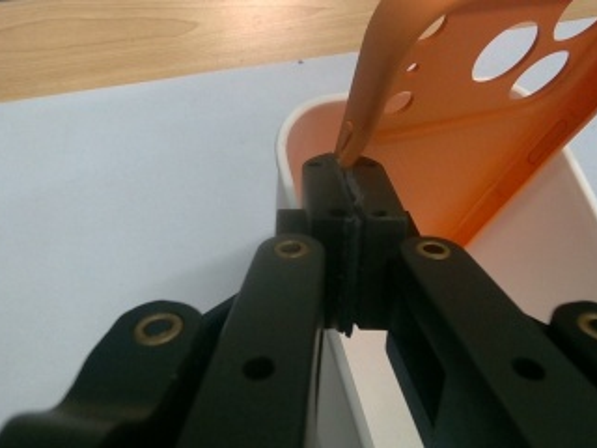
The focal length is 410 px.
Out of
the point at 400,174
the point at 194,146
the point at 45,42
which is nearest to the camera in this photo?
the point at 400,174

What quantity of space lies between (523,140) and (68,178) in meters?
0.21

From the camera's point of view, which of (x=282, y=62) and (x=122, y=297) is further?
(x=282, y=62)

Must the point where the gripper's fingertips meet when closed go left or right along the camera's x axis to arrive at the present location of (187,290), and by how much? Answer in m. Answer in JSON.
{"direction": "left", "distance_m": 0.060}

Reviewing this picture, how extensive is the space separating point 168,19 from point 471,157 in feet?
0.77

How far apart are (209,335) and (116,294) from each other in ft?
0.45

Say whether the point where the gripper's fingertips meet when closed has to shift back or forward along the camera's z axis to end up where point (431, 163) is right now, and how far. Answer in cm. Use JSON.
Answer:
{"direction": "forward", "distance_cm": 2.7}

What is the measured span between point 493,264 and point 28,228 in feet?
0.70

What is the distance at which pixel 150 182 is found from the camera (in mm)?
210

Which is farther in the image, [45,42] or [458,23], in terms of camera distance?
[45,42]

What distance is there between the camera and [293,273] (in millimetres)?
75

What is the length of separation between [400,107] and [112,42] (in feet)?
0.77

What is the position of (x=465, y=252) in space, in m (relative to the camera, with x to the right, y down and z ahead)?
(0.033, 0.006, 0.079)

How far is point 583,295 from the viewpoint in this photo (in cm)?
13.2

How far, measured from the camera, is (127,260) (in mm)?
194

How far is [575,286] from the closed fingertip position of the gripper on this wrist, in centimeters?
9.4

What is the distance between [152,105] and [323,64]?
0.346 feet

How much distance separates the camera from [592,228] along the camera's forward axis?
0.410 ft

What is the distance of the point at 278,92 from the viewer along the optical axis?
0.789 feet

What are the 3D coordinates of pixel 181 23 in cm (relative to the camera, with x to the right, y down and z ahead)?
(-7.9, -13.7, 27.8)

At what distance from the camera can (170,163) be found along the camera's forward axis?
8.51 inches

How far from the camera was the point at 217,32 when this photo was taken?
0.28 meters

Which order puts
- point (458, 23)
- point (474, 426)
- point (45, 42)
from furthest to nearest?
point (45, 42)
point (458, 23)
point (474, 426)

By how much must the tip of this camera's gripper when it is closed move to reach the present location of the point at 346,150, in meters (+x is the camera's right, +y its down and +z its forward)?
(0.004, -0.015, 0.000)

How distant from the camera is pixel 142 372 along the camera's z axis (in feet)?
0.18

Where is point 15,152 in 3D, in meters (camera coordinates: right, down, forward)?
(-0.143, -0.036, 0.209)

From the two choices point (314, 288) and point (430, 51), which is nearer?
point (314, 288)
